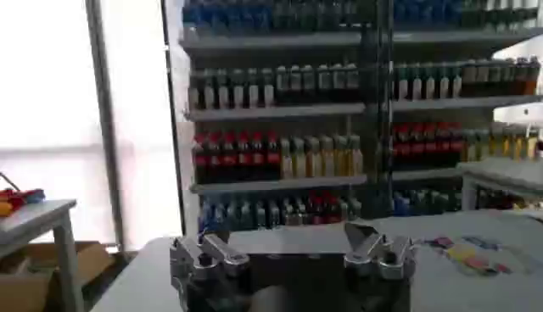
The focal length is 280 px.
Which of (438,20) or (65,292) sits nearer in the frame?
(65,292)

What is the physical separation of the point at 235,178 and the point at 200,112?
341 mm

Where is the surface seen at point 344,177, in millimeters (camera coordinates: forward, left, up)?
(1349, -345, -87)

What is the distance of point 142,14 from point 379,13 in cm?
143.7

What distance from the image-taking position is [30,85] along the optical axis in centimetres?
181.9

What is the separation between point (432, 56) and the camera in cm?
143.1

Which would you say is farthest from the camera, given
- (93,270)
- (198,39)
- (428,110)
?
(93,270)

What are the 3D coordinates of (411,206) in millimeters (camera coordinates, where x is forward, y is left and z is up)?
(1454, -724, -244)

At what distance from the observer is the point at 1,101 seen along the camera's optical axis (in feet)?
5.978

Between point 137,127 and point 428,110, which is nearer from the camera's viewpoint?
point 428,110

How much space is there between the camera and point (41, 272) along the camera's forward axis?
1491 mm

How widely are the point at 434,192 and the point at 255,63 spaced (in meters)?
1.124

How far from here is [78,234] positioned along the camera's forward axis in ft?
6.600

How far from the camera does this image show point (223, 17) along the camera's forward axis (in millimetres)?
1308

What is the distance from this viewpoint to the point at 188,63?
1.359 m

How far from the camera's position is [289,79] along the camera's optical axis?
1332mm

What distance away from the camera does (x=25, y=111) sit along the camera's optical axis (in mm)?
1847

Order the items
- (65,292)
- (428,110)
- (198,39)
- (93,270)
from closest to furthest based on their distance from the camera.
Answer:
(65,292)
(198,39)
(428,110)
(93,270)

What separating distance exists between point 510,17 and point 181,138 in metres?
1.688

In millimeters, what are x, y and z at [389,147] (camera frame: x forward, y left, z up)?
(1288, -538, 54)

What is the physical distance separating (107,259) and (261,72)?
5.215ft

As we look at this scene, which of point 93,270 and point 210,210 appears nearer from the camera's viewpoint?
point 210,210

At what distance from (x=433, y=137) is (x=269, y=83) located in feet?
2.780
